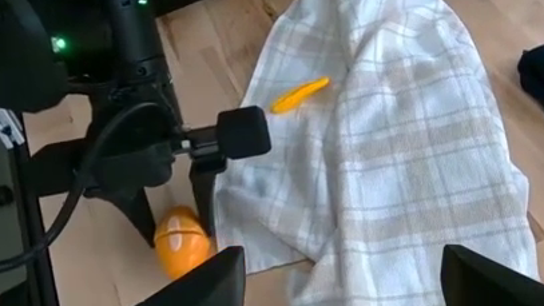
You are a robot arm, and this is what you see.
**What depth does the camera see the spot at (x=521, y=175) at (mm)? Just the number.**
362

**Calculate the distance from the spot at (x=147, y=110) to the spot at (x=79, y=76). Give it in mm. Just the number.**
44

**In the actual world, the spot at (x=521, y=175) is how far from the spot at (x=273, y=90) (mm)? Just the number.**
258

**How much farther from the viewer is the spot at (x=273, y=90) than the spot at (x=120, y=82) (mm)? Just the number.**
165

